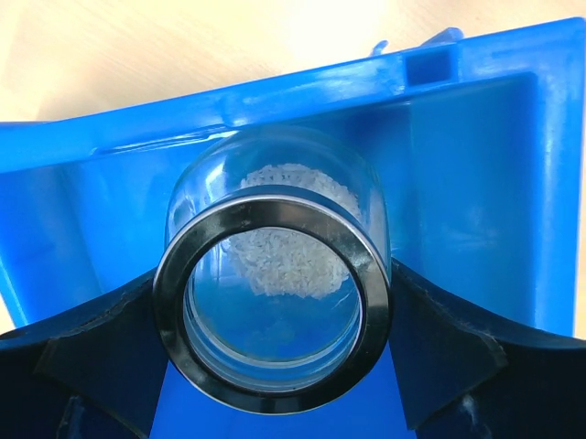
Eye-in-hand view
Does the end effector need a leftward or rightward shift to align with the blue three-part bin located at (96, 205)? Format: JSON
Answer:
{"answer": "left"}
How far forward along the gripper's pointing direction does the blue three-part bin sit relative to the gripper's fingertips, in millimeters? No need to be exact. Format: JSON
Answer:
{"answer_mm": 66}
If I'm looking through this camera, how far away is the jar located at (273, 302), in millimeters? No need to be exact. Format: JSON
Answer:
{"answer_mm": 127}
